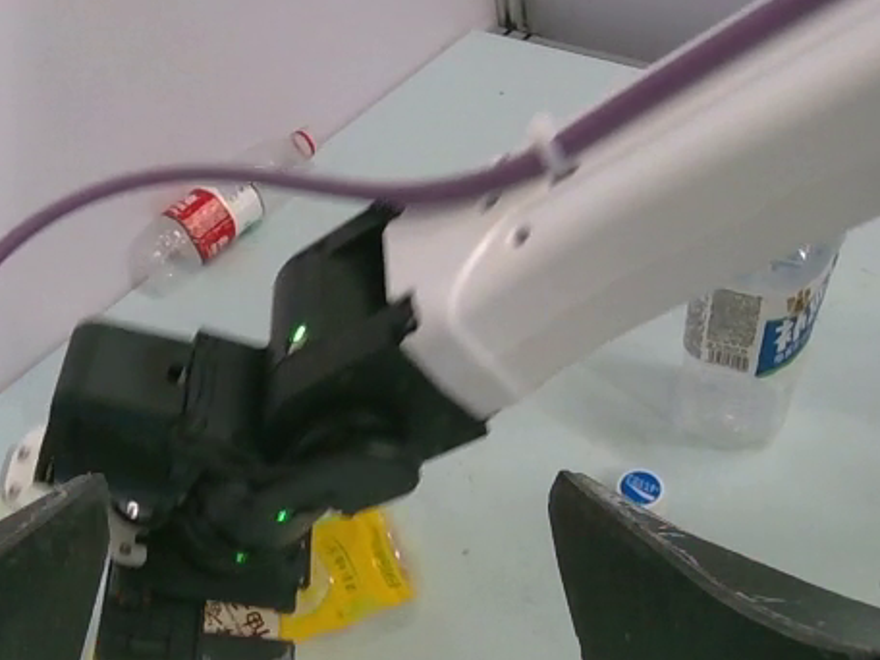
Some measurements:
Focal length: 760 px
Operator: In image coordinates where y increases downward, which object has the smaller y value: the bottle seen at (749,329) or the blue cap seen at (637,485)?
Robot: The bottle
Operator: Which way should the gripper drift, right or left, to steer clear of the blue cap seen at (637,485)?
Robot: Left
